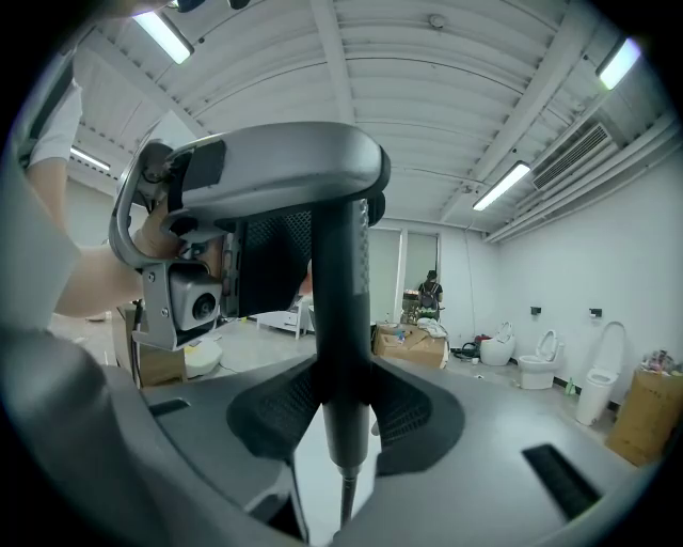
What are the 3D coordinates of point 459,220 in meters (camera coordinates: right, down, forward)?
(2.856, -1.238, 3.325)

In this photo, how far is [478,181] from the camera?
187.7cm

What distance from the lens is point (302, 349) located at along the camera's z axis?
2.861 metres

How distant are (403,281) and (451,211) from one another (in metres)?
1.916

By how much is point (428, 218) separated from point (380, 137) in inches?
92.40

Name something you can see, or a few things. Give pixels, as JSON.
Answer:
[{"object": "thin hose", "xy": [344, 502]}]

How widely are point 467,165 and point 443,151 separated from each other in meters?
0.514

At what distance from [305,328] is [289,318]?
548mm

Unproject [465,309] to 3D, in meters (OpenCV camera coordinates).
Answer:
(2.977, 0.903, 3.275)

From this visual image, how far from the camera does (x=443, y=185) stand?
2514 mm

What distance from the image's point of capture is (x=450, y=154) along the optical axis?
1.818 meters

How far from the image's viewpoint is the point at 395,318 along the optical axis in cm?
365.8

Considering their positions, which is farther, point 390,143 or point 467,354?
point 467,354

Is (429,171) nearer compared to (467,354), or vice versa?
(429,171)

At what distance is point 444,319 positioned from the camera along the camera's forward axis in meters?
3.361

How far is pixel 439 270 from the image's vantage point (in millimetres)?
3579

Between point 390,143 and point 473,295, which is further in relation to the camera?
point 473,295

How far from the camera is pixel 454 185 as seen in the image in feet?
7.968
